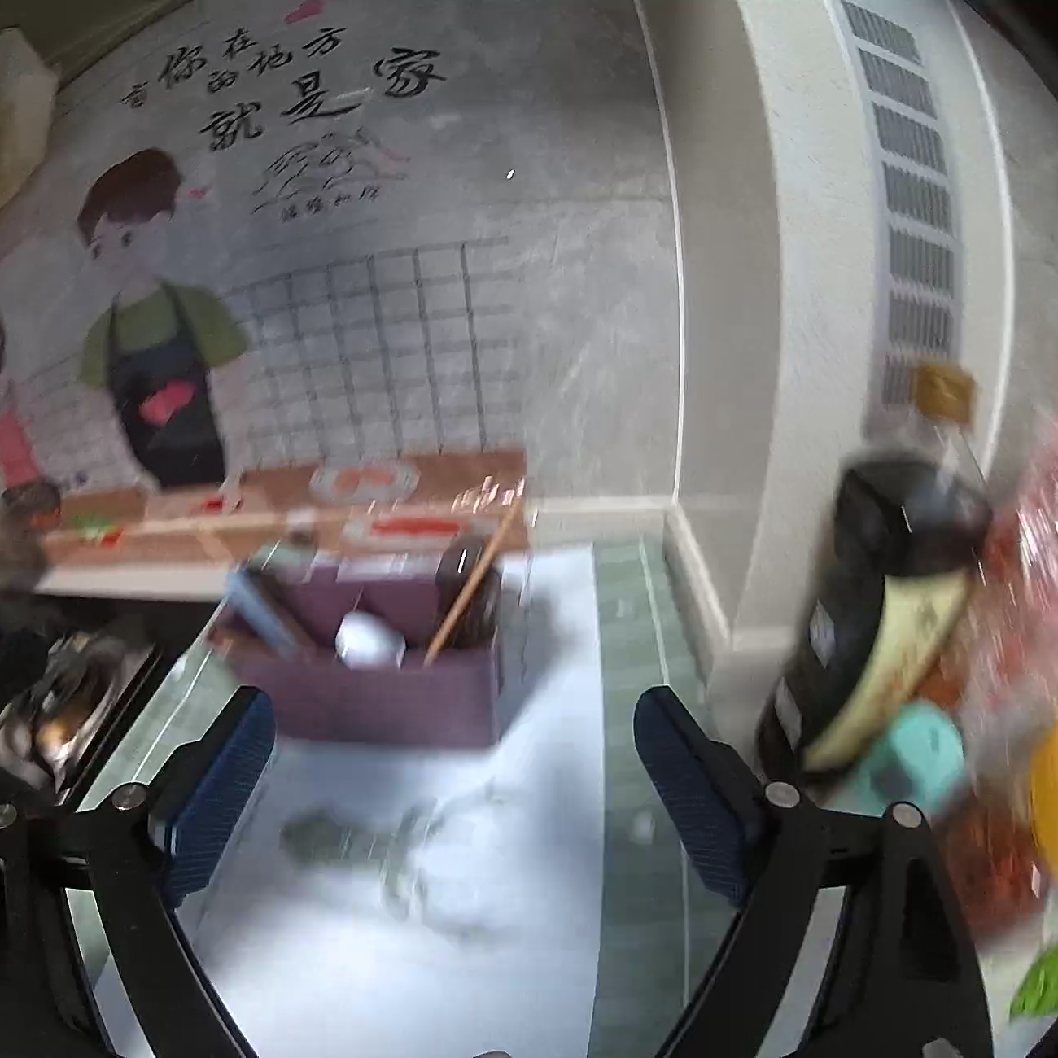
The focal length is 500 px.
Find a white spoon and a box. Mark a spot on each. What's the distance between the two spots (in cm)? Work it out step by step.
White spoon: pixel (368, 640), depth ≈ 30.4 cm
Box: pixel (376, 692), depth ≈ 29.9 cm
Difference in the image plane ≈ 3.3 cm
Depth difference = 30.4 - 29.9 = 0.5 cm
Distance = √(difference in the image plane² + depth difference²) = √(3.3² + 0.5²) = 3.3 cm
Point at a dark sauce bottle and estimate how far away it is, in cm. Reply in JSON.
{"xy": [864, 603], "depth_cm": 17.1}
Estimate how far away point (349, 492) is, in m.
0.52
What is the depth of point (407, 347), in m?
0.42
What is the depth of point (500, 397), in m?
0.44
